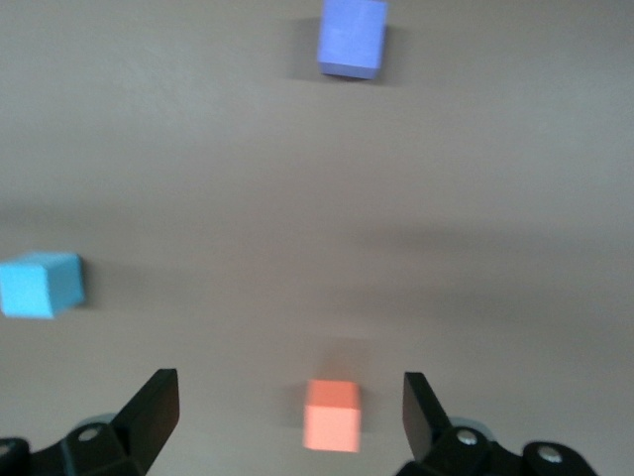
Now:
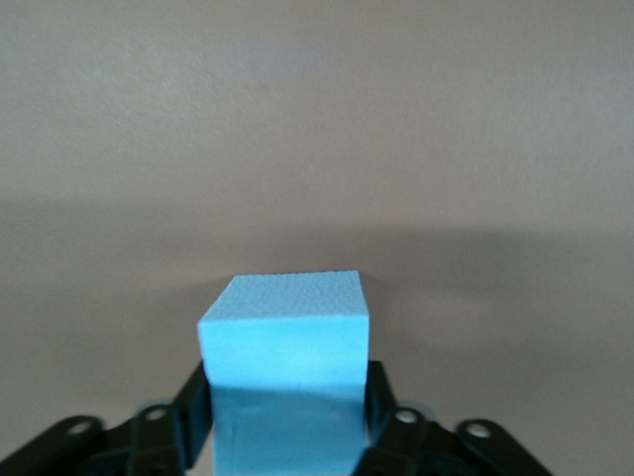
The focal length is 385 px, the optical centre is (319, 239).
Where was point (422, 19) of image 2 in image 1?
[383, 124]
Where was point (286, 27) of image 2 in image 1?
[332, 127]
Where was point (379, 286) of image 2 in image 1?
[368, 225]
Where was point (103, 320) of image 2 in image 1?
[258, 241]
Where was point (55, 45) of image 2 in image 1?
[245, 135]
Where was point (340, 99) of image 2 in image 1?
[352, 154]
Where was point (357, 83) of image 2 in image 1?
[359, 148]
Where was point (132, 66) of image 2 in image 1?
[273, 142]
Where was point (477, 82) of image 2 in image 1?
[404, 147]
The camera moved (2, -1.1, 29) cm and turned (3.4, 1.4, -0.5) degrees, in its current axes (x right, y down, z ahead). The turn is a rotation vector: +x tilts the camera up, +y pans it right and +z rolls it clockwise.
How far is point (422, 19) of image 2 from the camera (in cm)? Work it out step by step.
In image 1: (383, 124)
Lens distortion: small
Without the rotation = (383, 124) rotated by (-3.4, -1.4, 0.5) degrees = (373, 149)
Shift in y = 149 - 19 = 130 px
Pixels from centre = 149 - 239 = -90 px
Depth = (focal length * move down - pixels from centre * move ahead) / shift = (385 * (-1.1) - (-90) * 29) / 130 = (-423.5 - (-2610)) / 130 = 2186.5 / 130 = 16.8 cm
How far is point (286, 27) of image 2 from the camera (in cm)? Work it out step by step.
In image 1: (332, 127)
Lens distortion: small
Without the rotation = (332, 127) rotated by (-3.4, -1.4, 0.5) degrees = (323, 152)
Shift in y = 152 - 27 = 125 px
Pixels from centre = 152 - 239 = -87 px
Depth = (focal length * move down - pixels from centre * move ahead) / shift = (385 * (-1.1) - (-87) * 29) / 125 = (-423.5 - (-2523)) / 125 = 2099.5 / 125 = 16.8 cm
